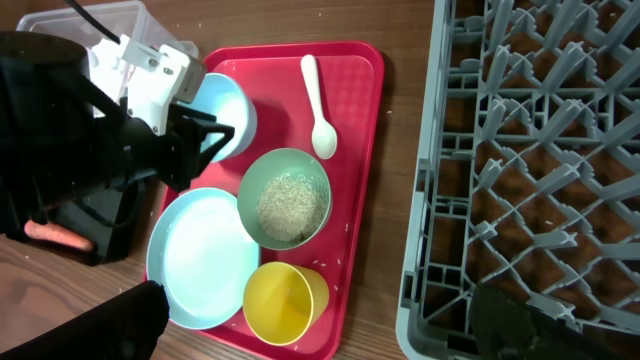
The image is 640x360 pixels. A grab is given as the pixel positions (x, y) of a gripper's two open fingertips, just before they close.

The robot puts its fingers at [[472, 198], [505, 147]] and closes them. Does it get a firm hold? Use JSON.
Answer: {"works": true}

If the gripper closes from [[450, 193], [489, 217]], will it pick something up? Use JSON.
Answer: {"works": false, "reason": "misses"}

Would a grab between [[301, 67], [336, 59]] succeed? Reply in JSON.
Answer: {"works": false, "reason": "off_balance"}

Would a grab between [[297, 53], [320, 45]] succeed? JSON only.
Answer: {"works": false, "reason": "misses"}

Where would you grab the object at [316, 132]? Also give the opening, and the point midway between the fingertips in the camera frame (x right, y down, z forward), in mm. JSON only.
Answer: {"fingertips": [[305, 109], [330, 101]], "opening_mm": 35, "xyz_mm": [2, -98, 434]}

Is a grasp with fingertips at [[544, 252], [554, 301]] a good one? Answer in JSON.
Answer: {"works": false, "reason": "finger_hits_object"}

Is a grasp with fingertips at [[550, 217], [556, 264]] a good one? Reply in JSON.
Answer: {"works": true}

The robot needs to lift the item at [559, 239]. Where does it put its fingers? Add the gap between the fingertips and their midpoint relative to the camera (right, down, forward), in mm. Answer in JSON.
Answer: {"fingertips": [[546, 221], [550, 260]], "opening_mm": 34, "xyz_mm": [208, 55, 289]}

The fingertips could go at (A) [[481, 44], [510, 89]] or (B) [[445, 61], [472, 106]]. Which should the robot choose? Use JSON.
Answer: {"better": "A", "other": "misses"}

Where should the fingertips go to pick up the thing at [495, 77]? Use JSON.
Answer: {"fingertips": [[472, 70], [514, 47]]}

